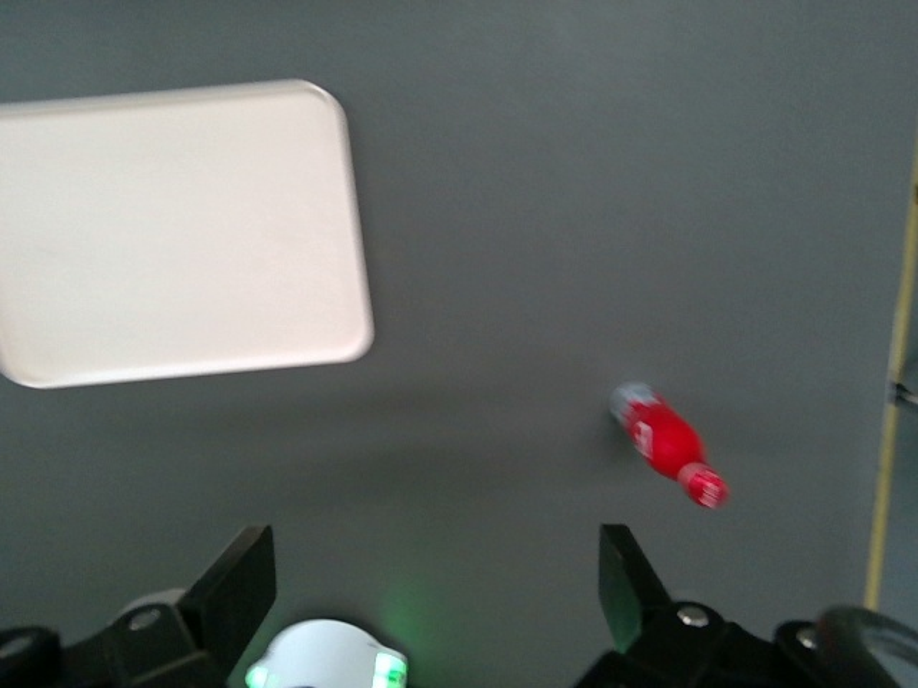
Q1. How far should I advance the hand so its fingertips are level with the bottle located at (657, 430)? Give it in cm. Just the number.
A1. 33.5

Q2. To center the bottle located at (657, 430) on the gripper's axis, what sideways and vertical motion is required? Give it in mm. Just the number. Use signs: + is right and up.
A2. +180, -67

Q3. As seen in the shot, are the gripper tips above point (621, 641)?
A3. yes

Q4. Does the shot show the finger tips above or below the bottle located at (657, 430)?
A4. below

